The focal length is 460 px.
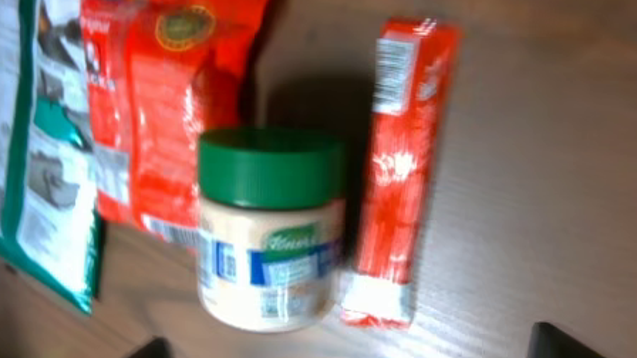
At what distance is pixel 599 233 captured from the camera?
0.193 m

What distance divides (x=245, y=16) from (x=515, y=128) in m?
0.133

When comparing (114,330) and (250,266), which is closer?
(250,266)

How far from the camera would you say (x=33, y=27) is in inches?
11.23

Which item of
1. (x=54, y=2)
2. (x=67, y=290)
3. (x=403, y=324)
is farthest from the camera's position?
(x=67, y=290)

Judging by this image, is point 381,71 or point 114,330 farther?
point 114,330

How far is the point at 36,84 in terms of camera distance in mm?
295

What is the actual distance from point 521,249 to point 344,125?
103 mm

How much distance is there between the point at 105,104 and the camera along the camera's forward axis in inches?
10.01

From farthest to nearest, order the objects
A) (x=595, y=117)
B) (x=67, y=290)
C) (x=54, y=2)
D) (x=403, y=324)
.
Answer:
1. (x=67, y=290)
2. (x=54, y=2)
3. (x=403, y=324)
4. (x=595, y=117)

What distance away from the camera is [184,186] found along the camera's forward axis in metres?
0.244

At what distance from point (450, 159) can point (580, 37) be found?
0.237ft

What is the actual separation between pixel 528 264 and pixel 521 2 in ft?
0.380

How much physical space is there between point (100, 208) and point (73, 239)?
4.0cm

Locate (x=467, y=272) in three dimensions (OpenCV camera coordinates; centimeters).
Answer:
(7.3, 4.6, 22.2)

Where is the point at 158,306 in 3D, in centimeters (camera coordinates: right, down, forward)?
(-11.0, 8.8, 32.1)

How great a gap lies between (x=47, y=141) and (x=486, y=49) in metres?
0.267

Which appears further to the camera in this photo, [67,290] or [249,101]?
[67,290]

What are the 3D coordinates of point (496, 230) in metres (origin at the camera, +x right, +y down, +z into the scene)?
(0.084, 0.025, 0.212)

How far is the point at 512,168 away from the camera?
0.666 feet

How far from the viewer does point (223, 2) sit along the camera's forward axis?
0.226 meters

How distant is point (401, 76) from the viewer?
0.677ft

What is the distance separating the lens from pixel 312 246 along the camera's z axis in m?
0.199
